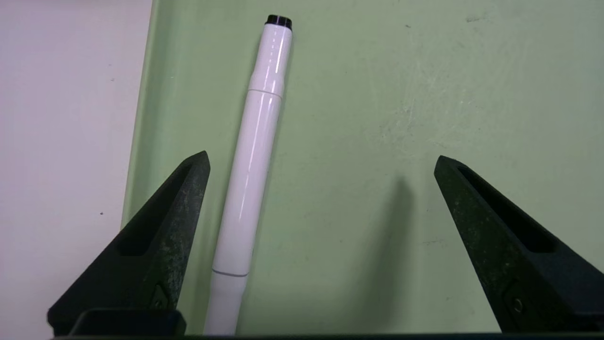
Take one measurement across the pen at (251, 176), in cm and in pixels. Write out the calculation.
Physical size ≈ 1.6 cm
Edges: (230, 172), (266, 179)
Size in the image = √((266 − 230)² + (179 − 172)²) = 37 px
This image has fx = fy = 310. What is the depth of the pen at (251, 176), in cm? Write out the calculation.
Depth = focal length × physical size ÷ size in the image = 310 × 1.6 ÷ 37 = 13.4 cm
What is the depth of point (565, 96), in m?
0.147
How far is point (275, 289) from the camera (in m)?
0.144
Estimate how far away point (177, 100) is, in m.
0.149
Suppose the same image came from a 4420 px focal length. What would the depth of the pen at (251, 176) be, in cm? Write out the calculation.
Depth = focal length × physical size ÷ size in the image = 4420 × 1.6 ÷ 37 = 191.1 cm
